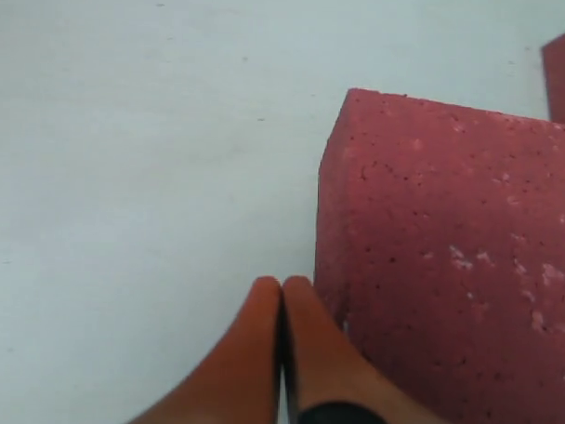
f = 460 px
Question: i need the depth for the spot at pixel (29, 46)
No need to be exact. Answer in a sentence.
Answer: From the viewpoint of this photo, the spot at pixel (29, 46) is 22 centimeters away.

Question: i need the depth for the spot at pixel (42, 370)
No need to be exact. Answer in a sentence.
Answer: From the viewpoint of this photo, the spot at pixel (42, 370) is 20 centimeters away.

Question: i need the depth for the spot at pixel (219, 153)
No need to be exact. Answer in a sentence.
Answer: From the viewpoint of this photo, the spot at pixel (219, 153) is 24 centimeters away.

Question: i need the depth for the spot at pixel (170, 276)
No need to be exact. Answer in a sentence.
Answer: From the viewpoint of this photo, the spot at pixel (170, 276) is 22 centimeters away.

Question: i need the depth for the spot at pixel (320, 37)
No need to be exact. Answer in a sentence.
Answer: From the viewpoint of this photo, the spot at pixel (320, 37) is 27 centimeters away.

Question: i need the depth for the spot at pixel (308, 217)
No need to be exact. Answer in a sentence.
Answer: From the viewpoint of this photo, the spot at pixel (308, 217) is 25 centimeters away.

